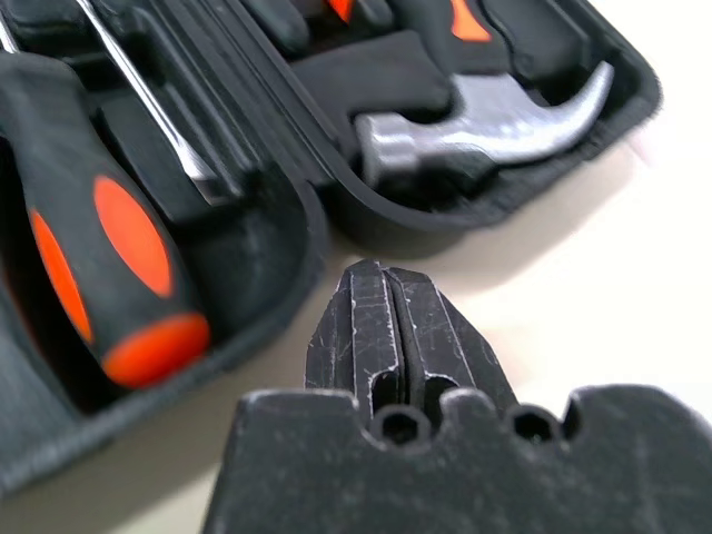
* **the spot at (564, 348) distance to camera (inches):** 5.4
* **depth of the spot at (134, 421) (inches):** 3.3
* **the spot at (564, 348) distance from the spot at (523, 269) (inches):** 1.1
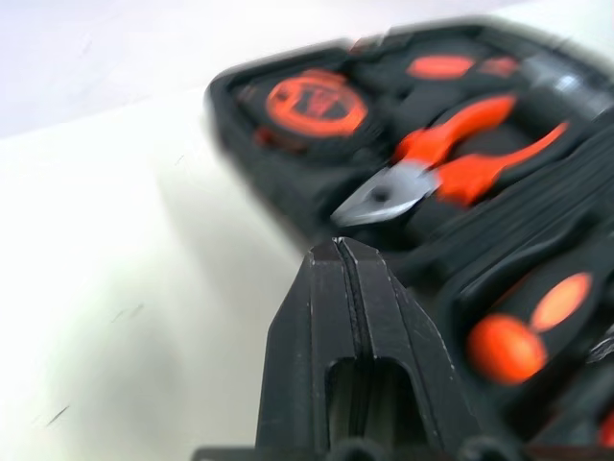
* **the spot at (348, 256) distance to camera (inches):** 3.1
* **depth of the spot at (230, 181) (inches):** 6.7
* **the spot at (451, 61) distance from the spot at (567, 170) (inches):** 3.4
